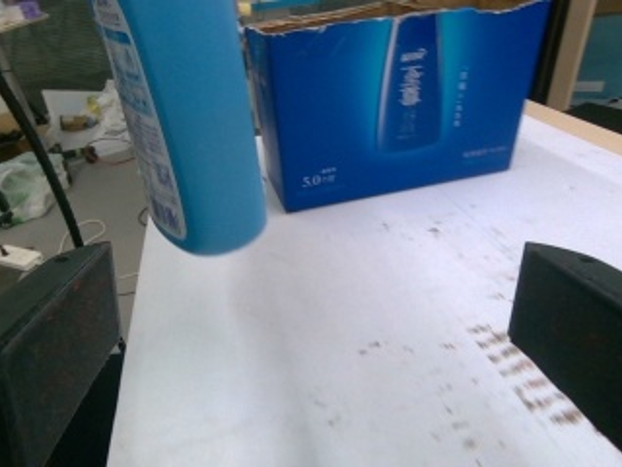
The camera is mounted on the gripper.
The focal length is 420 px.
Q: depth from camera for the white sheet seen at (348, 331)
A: Its depth is about 28.6cm.
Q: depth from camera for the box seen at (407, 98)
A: Its depth is about 38.8cm.
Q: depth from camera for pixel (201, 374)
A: Its depth is about 26.1cm.
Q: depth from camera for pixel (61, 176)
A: Its depth is about 211.2cm.
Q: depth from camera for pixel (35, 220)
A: Its depth is about 189.8cm.
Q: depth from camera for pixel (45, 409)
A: Its depth is about 6.0cm.
